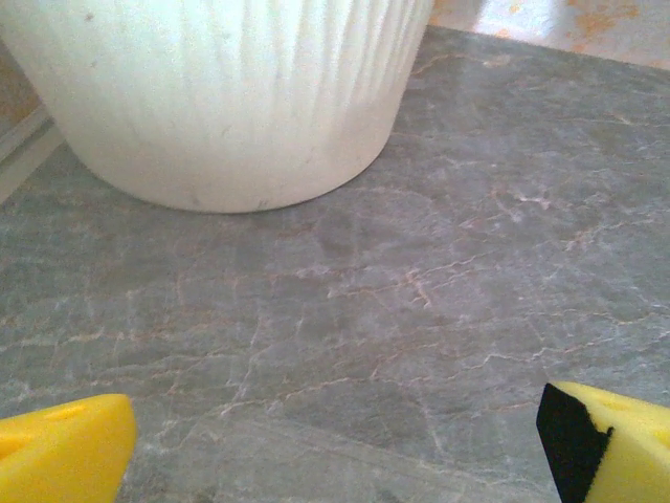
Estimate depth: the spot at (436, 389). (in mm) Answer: 178
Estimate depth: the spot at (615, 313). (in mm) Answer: 209
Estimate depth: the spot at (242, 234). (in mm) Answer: 219
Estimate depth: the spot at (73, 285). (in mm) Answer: 193
